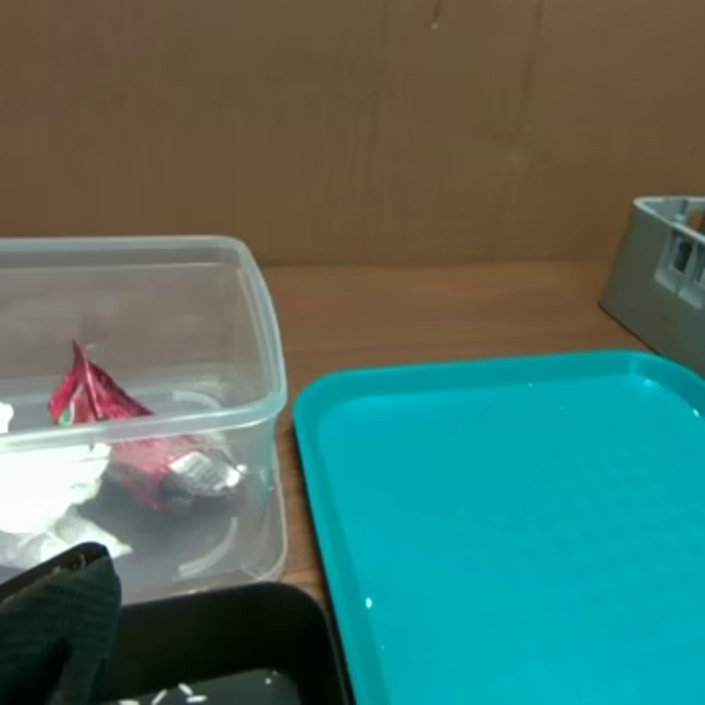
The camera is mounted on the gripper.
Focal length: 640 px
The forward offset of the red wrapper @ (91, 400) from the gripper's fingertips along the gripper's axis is 0.23 meters.
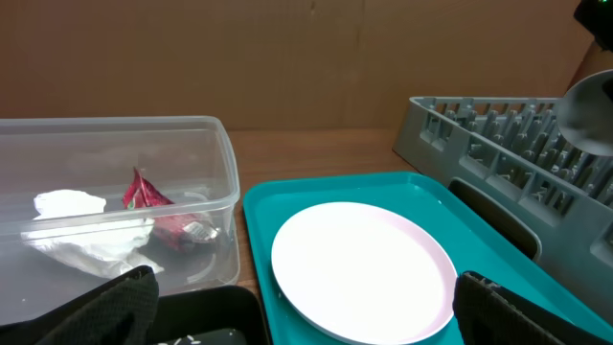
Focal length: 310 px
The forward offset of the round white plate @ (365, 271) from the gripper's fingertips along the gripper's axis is 0.17 meters.
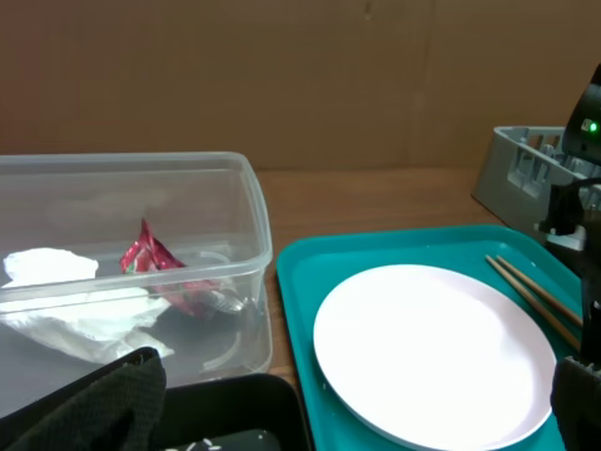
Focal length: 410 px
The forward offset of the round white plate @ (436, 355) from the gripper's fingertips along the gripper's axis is 0.17 meters.
